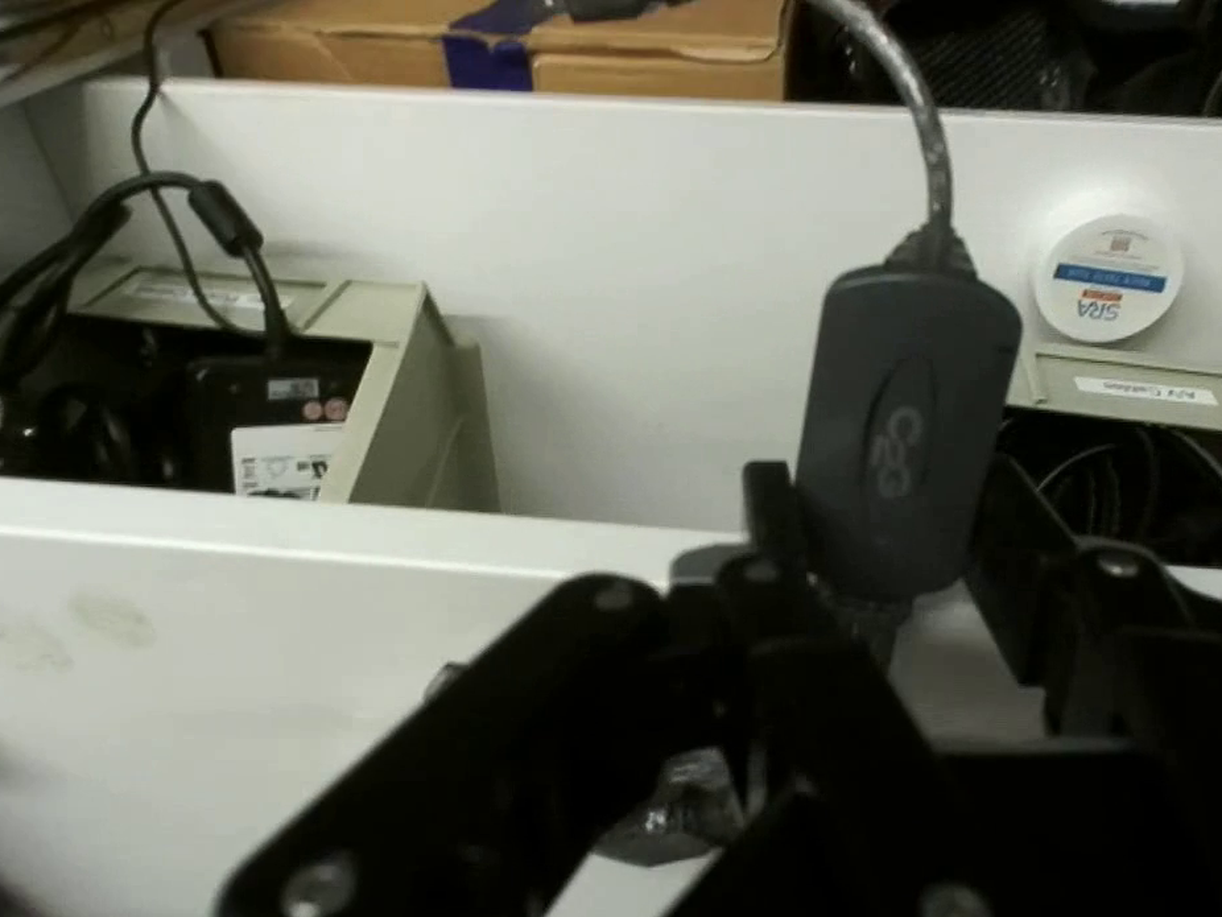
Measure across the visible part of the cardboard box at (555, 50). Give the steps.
Physical size ~ 32.6 cm
Edges: (217, 50), (785, 50)
Apparent size = 785 - 217 = 568 px
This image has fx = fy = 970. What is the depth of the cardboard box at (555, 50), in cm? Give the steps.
Distance from the camera = focal length * physical size / apparent size = 970 * 32.6 / 568 = 55.7 cm
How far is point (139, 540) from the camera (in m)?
0.201
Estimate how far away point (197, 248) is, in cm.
45.5
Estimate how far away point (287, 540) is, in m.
0.200
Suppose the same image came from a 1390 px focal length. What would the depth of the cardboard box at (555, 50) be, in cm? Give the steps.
Distance from the camera = focal length * physical size / apparent size = 1390 * 32.6 / 568 = 79.8 cm
